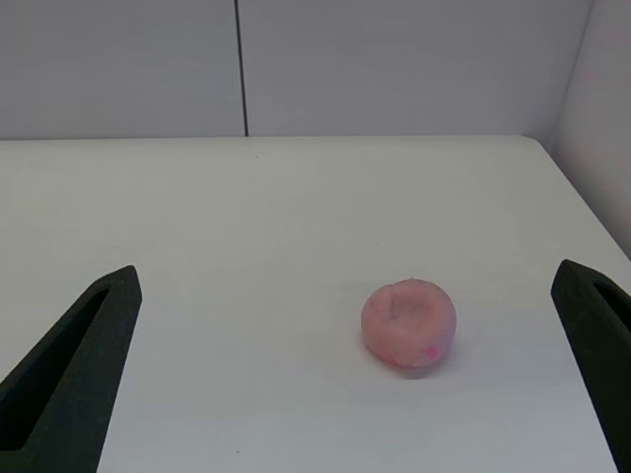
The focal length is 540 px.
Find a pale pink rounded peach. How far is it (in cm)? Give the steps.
Location: (408, 311)
Edges: (361, 323), (456, 323)
Apparent span = 456 − 361 = 95 px
Actual span ≈ 5.8 cm
Depth = focal length × actual span / apparent span = 540 × 5.8 / 95 = 33.0 cm
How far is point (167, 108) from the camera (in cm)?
63.6
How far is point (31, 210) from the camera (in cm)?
53.1
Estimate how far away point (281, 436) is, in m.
0.305
